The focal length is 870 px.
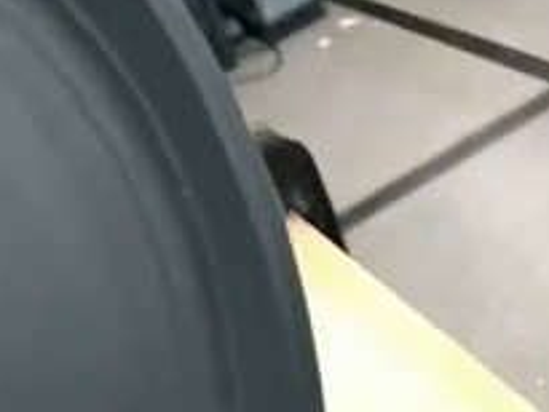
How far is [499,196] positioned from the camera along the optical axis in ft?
5.530

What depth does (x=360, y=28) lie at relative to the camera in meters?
2.430

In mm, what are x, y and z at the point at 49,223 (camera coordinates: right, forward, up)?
(-34, 130, -3)

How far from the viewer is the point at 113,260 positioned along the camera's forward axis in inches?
5.04

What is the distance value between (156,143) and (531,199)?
5.293 ft

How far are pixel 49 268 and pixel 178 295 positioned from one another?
0.021m

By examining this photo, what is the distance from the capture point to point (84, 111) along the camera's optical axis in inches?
4.93

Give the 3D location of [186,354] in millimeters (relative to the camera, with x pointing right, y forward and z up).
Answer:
(-13, 128, -22)

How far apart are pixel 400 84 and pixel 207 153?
2070mm

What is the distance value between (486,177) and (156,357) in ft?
5.482

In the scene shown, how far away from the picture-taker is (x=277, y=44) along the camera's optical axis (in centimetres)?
252.8

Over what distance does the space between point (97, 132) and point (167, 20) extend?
0.080 ft

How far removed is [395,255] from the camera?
1646mm

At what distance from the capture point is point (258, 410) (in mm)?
119

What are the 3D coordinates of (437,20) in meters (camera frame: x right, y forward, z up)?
(0.408, 2.310, 0.465)

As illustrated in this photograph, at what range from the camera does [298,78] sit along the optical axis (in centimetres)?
231.6

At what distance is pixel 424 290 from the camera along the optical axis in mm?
1553
